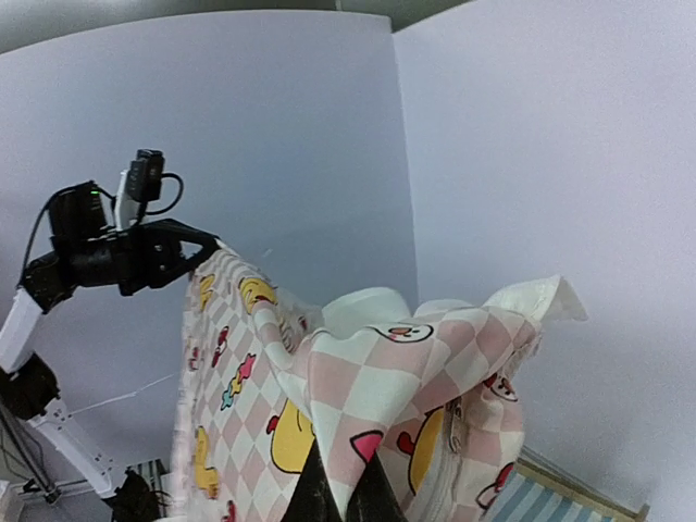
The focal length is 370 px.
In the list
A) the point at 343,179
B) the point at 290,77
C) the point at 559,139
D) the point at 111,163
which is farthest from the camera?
the point at 343,179

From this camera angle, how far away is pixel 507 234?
0.642 metres

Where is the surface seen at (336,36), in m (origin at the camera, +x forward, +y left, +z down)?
(0.705, 0.008, -0.487)

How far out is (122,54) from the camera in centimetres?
53.0

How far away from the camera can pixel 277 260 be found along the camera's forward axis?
2.524ft

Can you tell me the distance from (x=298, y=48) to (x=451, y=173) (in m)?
0.409

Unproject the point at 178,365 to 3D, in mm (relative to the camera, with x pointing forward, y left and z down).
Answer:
(722, 343, 220)

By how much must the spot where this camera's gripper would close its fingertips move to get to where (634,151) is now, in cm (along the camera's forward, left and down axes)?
(29.2, -40.2, -20.3)

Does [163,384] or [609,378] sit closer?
[609,378]

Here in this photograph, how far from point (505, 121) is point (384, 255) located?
42.6 cm

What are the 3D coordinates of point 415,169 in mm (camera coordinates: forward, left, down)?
(822, -172, -212)

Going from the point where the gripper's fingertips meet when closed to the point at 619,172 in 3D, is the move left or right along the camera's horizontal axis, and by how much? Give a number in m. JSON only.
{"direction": "right", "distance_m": 0.395}

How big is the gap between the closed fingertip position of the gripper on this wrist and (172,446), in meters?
0.857

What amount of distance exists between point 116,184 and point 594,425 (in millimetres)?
979

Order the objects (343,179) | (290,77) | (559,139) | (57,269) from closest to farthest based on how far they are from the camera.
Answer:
(57,269) < (559,139) < (290,77) < (343,179)

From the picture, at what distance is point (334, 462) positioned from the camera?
70 millimetres

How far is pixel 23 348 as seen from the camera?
37.8 centimetres

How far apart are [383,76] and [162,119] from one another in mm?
487

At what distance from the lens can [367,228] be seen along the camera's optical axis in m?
0.847

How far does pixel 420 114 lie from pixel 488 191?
0.241 meters

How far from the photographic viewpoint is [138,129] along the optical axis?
0.583 meters

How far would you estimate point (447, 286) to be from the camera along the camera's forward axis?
0.830 metres

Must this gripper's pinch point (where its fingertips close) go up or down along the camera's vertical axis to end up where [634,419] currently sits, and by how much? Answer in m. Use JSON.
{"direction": "down", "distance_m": 0.211}

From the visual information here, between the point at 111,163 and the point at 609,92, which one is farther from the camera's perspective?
the point at 111,163

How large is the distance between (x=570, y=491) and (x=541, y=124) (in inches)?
27.30

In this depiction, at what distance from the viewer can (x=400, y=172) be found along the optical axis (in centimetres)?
85.3

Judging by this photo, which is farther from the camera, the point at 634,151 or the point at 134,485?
the point at 134,485
